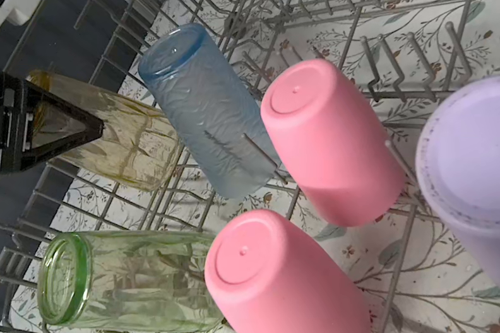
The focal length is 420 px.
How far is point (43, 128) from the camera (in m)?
0.345
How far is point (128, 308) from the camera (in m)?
0.312
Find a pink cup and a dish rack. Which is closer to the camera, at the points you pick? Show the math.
Pink cup: at (327, 132), depth ≈ 27.4 cm
Dish rack: at (445, 55), depth ≈ 39.6 cm
Compare the depths: 27.4 < 39.6
Answer: pink cup
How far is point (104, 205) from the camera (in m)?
0.657
